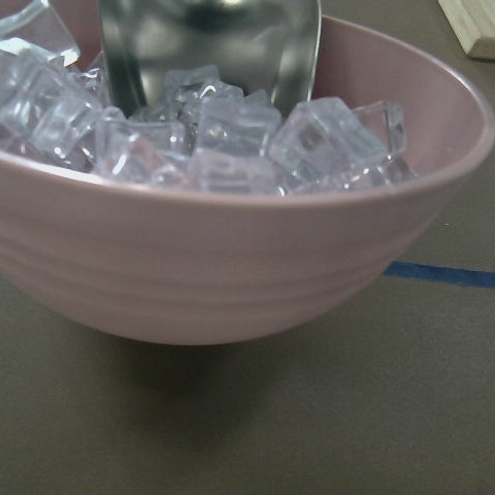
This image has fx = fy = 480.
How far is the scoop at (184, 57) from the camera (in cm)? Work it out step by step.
Actual size ≈ 8.8 cm
Edge pixels: (104, 57), (316, 57)
Size in the image = 316 - 104 = 212 px
Distance = focal length · actual size / size in the image = 480 · 8.8 / 212 = 19.9 cm
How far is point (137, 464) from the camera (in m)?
0.191
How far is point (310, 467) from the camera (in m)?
0.198
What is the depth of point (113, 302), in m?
0.129
